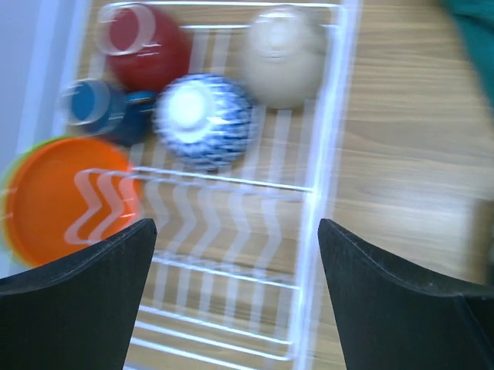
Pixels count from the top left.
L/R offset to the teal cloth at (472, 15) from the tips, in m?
Close to 0.239 m right.

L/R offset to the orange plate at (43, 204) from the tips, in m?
Close to 0.201 m left.

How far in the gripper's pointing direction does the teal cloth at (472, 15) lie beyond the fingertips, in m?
The teal cloth at (472, 15) is 0.256 m ahead.

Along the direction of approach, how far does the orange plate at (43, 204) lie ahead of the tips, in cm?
10.0 cm ahead.

